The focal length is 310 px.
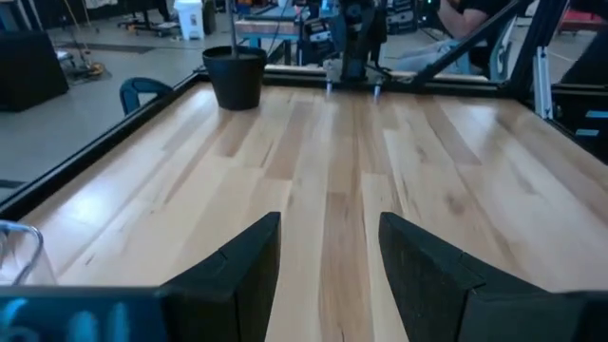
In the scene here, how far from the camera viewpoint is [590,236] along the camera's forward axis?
1.056ft

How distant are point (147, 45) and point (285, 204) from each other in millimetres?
4700

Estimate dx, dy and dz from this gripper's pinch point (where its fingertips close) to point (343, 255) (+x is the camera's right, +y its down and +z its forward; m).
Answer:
(0.026, 0.059, 0.184)

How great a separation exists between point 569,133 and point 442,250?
2.077 feet

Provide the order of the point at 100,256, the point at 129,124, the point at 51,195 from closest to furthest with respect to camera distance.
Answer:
the point at 100,256, the point at 51,195, the point at 129,124

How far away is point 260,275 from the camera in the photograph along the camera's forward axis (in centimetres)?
7.6

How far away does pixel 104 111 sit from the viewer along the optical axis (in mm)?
2590

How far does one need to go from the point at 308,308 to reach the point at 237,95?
0.43m

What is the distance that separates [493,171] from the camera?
1.394 feet

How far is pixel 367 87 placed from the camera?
0.70 meters

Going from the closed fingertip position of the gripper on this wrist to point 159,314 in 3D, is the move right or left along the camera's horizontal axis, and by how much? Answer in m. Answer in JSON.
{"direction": "left", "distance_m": 0.027}

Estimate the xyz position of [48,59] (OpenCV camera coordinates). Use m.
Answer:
(-2.255, -1.003, 2.673)

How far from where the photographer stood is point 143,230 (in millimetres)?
314

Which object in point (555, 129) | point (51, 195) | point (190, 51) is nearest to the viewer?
point (51, 195)

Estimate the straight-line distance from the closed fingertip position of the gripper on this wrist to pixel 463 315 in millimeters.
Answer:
54

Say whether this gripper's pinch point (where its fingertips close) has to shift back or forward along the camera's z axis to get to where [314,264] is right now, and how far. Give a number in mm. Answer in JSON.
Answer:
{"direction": "forward", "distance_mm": 173}

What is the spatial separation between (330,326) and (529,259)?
0.21m

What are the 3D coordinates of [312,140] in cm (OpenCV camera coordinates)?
(1.0, -5.3, 49.3)

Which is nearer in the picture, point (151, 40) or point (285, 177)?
point (285, 177)

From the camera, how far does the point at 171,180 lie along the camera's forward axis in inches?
15.29

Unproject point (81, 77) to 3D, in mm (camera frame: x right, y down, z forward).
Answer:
(-2352, -1007, 3189)

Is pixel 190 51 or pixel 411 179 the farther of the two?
pixel 190 51

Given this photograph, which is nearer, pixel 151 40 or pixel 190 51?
pixel 190 51

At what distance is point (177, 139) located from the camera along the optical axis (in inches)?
19.06

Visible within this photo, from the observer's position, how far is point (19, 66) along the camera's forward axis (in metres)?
2.46

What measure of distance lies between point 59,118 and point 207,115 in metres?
2.64
